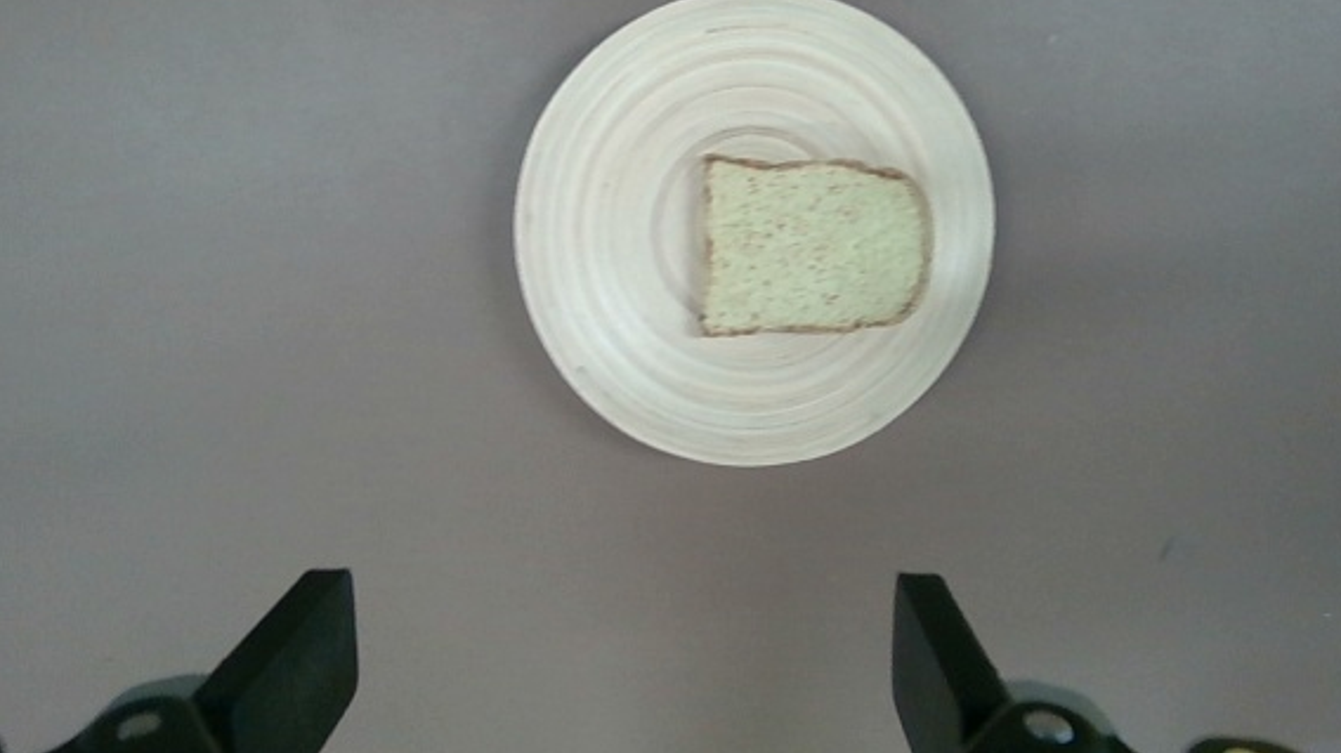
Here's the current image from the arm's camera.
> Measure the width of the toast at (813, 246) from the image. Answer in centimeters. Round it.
15 centimeters
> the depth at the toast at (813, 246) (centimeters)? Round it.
60 centimeters
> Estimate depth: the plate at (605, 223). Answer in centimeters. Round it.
60 centimeters
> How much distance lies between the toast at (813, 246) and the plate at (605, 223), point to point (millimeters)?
136 millimeters
